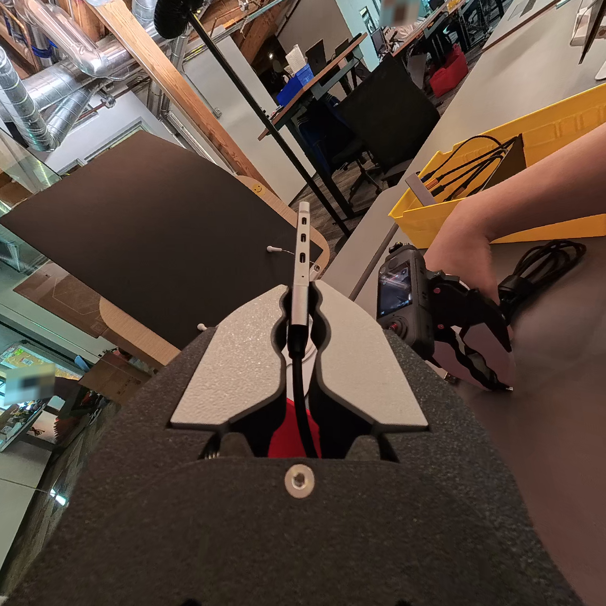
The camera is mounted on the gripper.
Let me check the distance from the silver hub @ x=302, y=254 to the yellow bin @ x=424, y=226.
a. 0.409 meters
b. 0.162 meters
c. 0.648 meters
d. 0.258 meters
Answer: a
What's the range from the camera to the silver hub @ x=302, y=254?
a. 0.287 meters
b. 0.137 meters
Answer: b
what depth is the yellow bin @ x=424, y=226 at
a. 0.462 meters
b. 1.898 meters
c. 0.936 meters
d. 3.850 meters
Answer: a
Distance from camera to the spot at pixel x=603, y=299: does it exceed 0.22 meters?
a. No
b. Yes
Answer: b
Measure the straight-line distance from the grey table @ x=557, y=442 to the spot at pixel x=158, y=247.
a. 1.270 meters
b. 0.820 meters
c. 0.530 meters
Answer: c
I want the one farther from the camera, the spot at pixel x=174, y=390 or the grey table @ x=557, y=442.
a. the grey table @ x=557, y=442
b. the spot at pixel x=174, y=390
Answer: a
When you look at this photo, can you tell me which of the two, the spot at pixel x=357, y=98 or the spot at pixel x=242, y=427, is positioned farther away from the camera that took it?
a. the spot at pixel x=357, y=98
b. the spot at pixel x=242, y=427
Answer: a
